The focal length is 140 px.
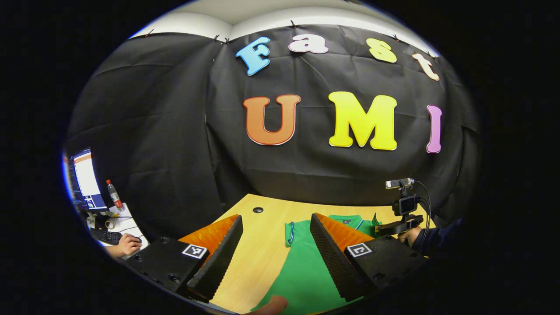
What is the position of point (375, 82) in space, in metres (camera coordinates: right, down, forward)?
(0.478, -0.444, 0.469)

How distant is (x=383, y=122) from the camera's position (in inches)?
19.44

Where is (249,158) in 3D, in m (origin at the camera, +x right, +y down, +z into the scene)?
(-0.166, -0.013, 0.752)

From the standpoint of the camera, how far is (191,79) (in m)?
0.561

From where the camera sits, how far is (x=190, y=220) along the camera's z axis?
675 millimetres

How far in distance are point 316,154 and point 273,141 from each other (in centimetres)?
22.1

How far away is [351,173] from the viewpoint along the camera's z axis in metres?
0.596

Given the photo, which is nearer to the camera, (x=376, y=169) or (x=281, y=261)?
(x=281, y=261)

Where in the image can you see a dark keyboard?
[106, 236]

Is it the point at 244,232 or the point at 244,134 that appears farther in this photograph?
the point at 244,134

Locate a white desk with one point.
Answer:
(131, 225)

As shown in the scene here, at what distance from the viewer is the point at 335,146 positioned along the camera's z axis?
23.49 inches

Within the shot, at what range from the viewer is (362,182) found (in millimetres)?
585

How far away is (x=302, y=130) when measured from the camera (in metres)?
0.648

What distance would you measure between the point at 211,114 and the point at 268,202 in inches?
25.88

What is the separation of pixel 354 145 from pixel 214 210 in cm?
93.9

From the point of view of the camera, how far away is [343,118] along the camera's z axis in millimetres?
561

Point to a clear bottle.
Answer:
(114, 195)

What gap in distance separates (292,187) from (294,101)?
19.79 inches

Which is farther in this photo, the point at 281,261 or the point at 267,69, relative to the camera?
the point at 267,69

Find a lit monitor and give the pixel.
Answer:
[83,179]
